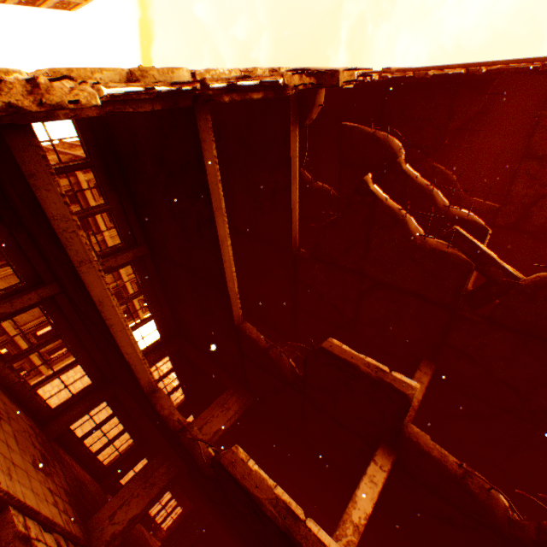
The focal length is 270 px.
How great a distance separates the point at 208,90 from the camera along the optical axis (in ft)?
11.5

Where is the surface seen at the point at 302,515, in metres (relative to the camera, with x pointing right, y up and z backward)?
(0.40, -3.36, -3.79)

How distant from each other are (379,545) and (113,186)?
48.5 feet

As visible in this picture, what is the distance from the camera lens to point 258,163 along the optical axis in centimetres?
888

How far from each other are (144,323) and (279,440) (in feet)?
24.0

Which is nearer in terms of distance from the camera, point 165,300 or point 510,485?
point 510,485

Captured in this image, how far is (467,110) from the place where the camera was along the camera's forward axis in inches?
373

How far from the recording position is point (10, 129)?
11.7 ft

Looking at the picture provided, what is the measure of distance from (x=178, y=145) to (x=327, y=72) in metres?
3.99

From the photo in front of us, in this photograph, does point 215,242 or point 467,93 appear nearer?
point 215,242

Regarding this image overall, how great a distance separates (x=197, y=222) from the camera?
722 centimetres

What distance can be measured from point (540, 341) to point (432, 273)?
2536mm

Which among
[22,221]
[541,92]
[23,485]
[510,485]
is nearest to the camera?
[23,485]

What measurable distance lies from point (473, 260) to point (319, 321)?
5518 millimetres

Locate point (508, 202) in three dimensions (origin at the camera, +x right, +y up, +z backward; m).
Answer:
(8.50, 2.57, -9.87)

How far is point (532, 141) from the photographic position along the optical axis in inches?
346

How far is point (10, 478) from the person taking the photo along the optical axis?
5445 millimetres

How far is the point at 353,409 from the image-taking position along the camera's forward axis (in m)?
6.59

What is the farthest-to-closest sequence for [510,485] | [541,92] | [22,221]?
[541,92], [510,485], [22,221]

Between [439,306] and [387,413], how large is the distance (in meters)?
3.14

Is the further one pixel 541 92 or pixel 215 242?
pixel 541 92

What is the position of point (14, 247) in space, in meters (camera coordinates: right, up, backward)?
(-7.25, 0.73, -7.64)

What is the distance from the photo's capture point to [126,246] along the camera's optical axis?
32.9 feet
